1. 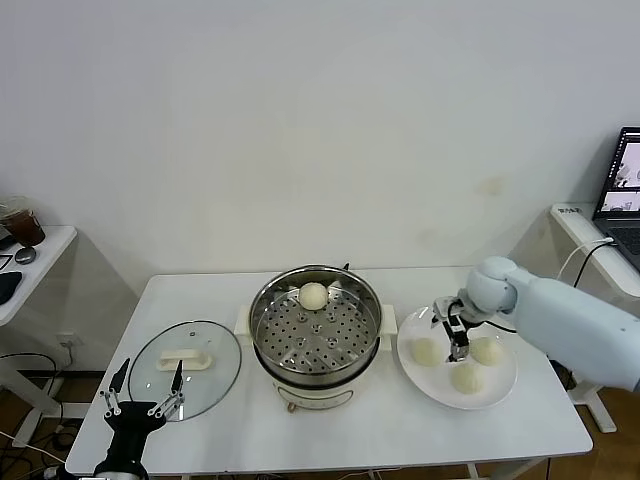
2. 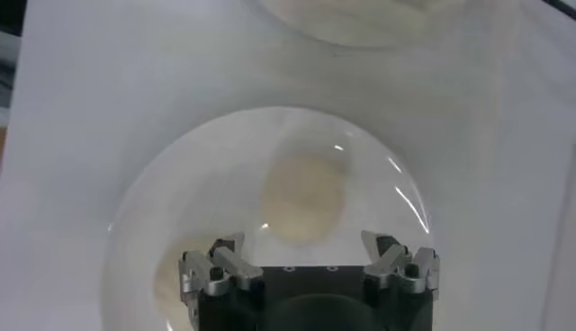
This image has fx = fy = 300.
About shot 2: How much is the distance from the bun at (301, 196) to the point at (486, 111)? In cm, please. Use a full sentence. The distance from the bun at (301, 196) to the point at (486, 111) is 22.2 cm.
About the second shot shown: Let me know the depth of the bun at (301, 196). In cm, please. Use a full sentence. The camera sees the bun at (301, 196) at a depth of 28.9 cm.
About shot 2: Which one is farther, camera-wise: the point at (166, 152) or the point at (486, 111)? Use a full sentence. Measured from the camera, the farther of the point at (166, 152) and the point at (486, 111) is the point at (486, 111).
